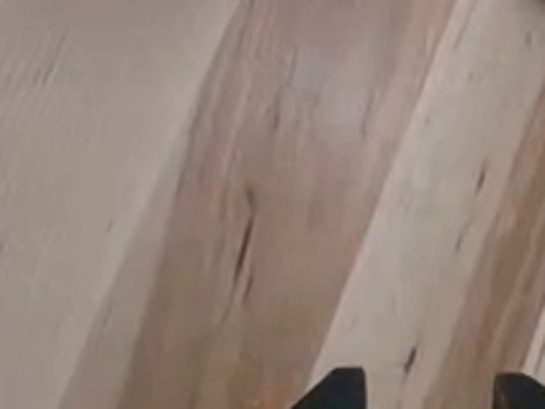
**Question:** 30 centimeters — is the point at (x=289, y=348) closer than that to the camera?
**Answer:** Yes

